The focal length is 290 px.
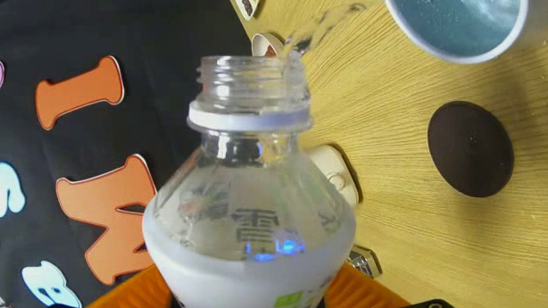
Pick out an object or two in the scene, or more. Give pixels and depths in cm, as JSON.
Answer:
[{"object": "dark coaster", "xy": [470, 148], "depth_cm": 26.8}, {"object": "open plastic bottle", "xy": [248, 225], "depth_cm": 7.5}]

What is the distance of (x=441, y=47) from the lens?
5.40 inches

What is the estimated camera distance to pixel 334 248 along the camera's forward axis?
3.11 inches

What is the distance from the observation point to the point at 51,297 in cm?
58.5

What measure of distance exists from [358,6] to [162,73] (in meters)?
0.528

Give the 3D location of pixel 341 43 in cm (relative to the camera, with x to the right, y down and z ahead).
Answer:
(10.5, -18.8, 40.3)

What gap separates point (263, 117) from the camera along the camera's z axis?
0.076m

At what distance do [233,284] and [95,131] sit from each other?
722 mm

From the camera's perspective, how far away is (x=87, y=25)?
655mm

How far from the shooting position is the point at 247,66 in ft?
0.248

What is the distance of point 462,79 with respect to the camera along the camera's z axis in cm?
23.9

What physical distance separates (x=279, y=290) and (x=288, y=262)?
10 mm

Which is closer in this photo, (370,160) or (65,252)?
(370,160)

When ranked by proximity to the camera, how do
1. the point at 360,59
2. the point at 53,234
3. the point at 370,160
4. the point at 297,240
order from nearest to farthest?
the point at 297,240, the point at 360,59, the point at 370,160, the point at 53,234

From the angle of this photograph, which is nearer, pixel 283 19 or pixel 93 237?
pixel 283 19

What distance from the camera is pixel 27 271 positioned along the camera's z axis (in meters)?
0.581

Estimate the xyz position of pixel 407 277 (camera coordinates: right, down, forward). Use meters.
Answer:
(0.276, 0.292, 0.505)

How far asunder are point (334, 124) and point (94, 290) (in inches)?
30.70
